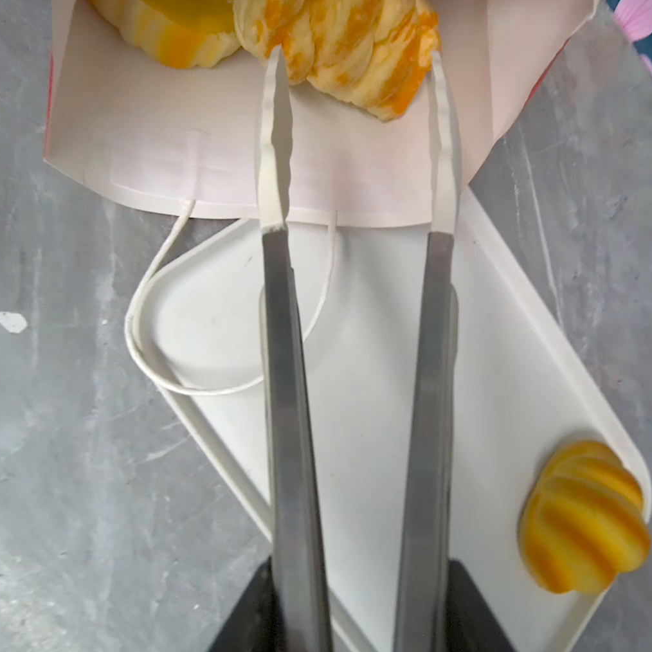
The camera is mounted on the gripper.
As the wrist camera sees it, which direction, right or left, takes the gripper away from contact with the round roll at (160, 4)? right
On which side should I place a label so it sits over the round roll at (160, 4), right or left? left
